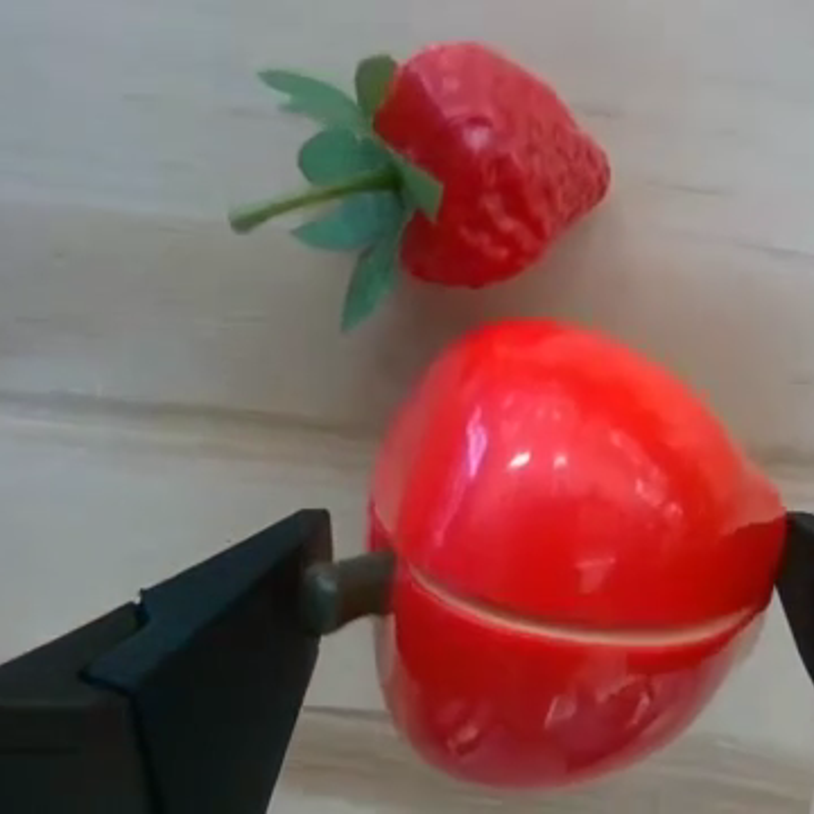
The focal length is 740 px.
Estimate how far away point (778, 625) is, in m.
0.137
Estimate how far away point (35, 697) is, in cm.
5.5
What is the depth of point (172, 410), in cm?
12.7
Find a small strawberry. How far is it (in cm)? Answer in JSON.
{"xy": [455, 161], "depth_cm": 9.1}
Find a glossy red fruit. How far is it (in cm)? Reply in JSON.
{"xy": [582, 516], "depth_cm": 8.3}
